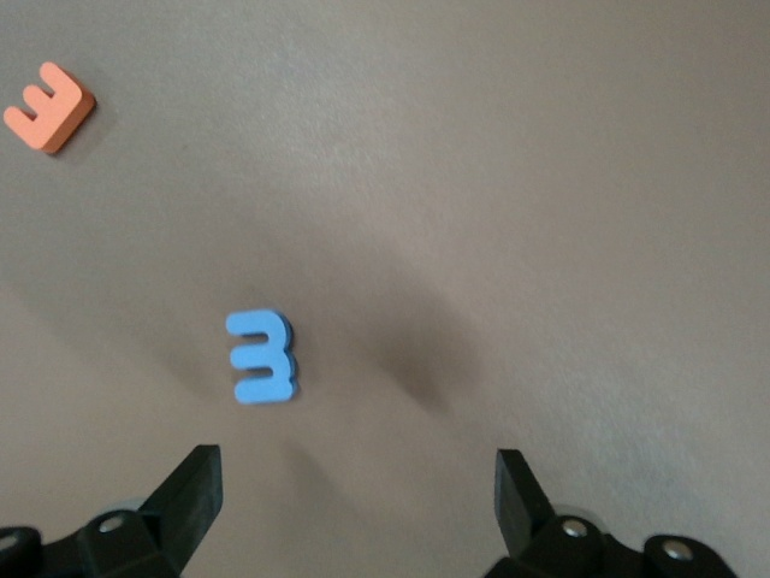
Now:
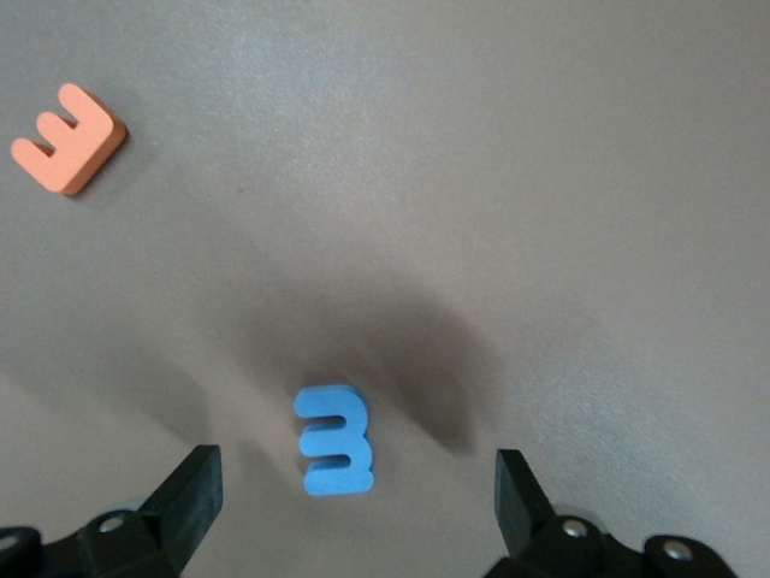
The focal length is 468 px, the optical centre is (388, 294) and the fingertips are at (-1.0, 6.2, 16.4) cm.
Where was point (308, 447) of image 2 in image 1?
[237, 360]
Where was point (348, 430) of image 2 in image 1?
[271, 345]
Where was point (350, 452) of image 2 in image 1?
[273, 365]
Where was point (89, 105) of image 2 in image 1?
[64, 79]
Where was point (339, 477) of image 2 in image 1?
[264, 387]
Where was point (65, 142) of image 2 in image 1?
[45, 109]
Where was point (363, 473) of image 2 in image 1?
[284, 383]
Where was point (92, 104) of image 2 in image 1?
[66, 78]
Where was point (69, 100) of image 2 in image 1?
[48, 75]
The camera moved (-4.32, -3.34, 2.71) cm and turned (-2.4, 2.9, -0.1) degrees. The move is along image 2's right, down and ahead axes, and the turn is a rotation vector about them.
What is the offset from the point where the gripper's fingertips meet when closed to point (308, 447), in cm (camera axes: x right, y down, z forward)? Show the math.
In image 1: (237, 360)
Lens distortion: small
Corrected for the turn = (237, 360) rotated by (2.4, -2.9, 0.1) degrees = (211, 341)
Shift in y = 341 - 447 = -106 px
Pixels from centre = 341 - 294 = 47 px
Depth = (focal length * move down - pixels from centre * move ahead) / shift = (468 * (-3.34) - 47 * 2.71) / (-106) = (-1563.12 - 127.37) / (-106) = -1690.49 / (-106) = 15.9 cm
Right of the camera = (x - centre x) * depth / focal length = (308 - 388) * 15.9 / 468 = -2.7 cm
Down from the camera = (y - centre y) * depth / focal length = (447 - 294) * 15.9 / 468 = 5.2 cm
Offset = (right, down, depth) - fingertips = (-2.7, 5.2, 15.9) - (-1.0, 6.2, 16.4) = (-1.7, -1.0, -0.5) cm
Would closing now pinch that exact spot? maybe
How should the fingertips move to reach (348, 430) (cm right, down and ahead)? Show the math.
In image 1: (271, 345)
Lens distortion: small
Corrected for the turn = (271, 345) rotated by (2.4, -2.9, 0.1) degrees = (246, 326)
Shift in y = 326 - 430 = -104 px
Pixels from centre = 326 - 294 = 32 px
Depth = (focal length * move down - pixels from centre * move ahead) / shift = (468 * (-3.34) - 32 * 2.71) / (-104) = (-1563.12 - 86.72) / (-104) = -1649.84 / (-104) = 15.9 cm
Right of the camera = (x - centre x) * depth / focal length = (348 - 388) * 15.9 / 468 = -1.4 cm
Down from the camera = (y - centre y) * depth / focal length = (430 - 294) * 15.9 / 468 = 4.6 cm
Offset = (right, down, depth) - fingertips = (-1.4, 4.6, 15.9) - (-1.0, 6.2, 16.4) = (-0.4, -1.6, -0.5) cm
Would closing now pinch that exact spot? maybe
